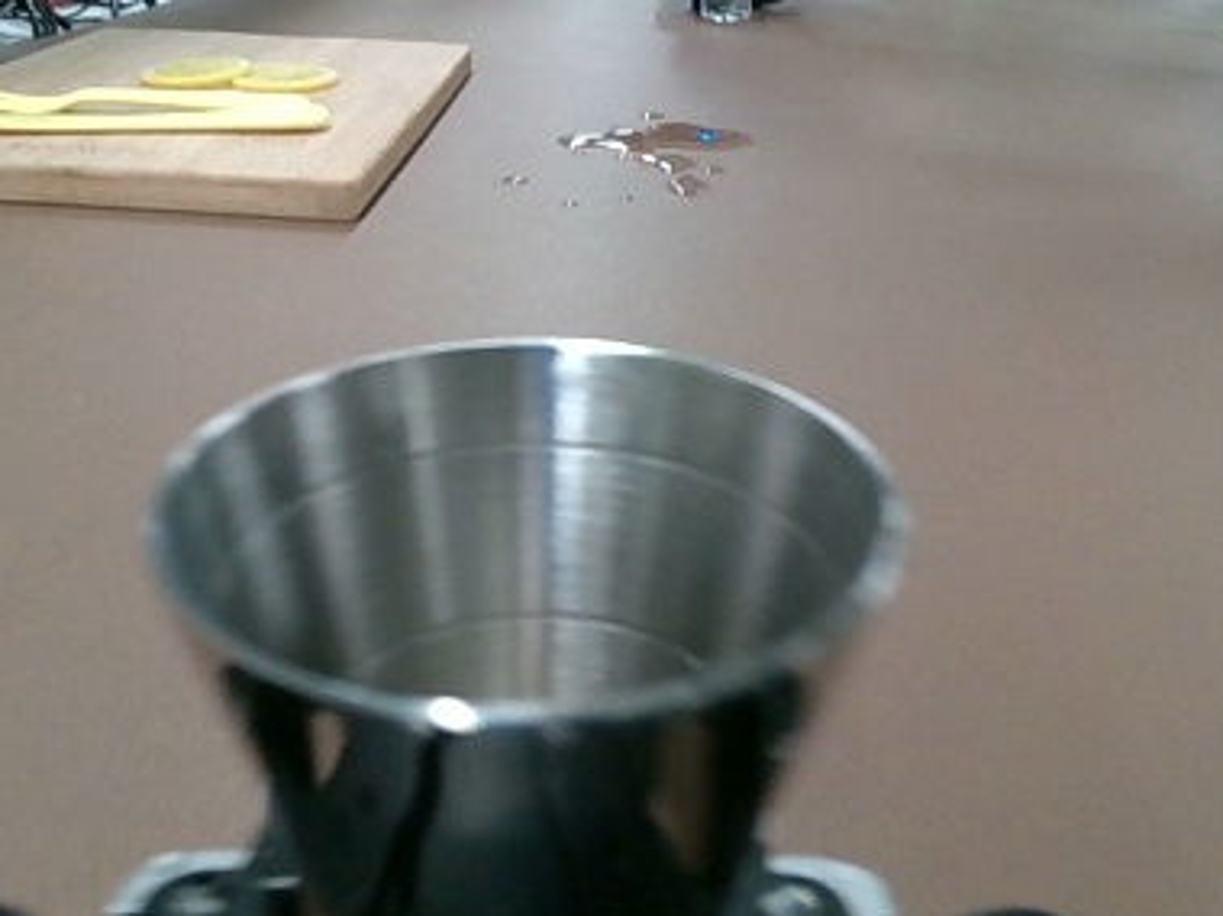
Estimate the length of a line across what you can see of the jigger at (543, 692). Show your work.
True size ≈ 4.4 cm
Edges: (159, 504), (765, 800)
Size in pixels = sqrt((765 - 159)^2 + (800 - 504)^2) = 674 px
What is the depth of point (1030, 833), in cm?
21.2
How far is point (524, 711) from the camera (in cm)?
6.8
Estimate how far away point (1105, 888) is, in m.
0.202
